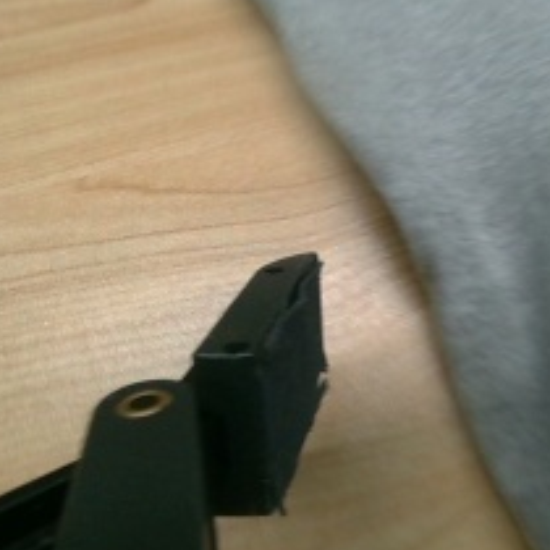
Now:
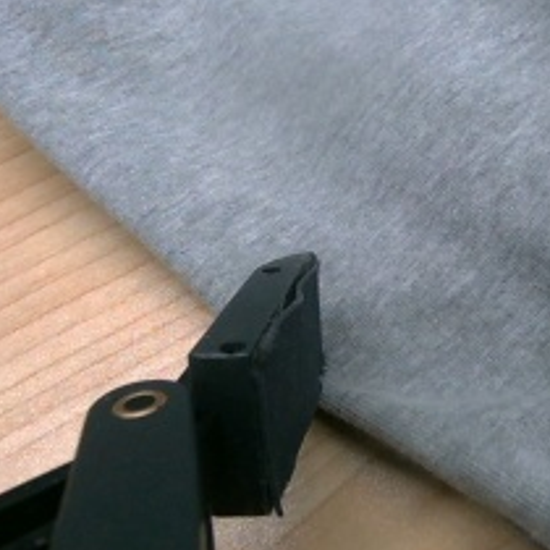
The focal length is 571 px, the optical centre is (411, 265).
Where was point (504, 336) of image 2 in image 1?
moved
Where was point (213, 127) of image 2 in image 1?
out of view
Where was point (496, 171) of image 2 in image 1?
out of view
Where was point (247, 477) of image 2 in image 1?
on the gripper
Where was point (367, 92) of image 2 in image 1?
out of view
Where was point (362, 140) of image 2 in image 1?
out of view
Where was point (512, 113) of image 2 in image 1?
out of view
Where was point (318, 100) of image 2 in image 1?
out of view
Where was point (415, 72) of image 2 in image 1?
out of view
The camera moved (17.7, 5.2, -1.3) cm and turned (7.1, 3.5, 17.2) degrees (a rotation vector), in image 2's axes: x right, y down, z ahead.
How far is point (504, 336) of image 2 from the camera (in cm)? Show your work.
Match in image 1: it moved, so can't triangulate
Depth ≈ 9.5 cm
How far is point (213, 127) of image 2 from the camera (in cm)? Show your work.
Match in image 1: out of view, so can't triangulate
Depth ≈ 12.3 cm
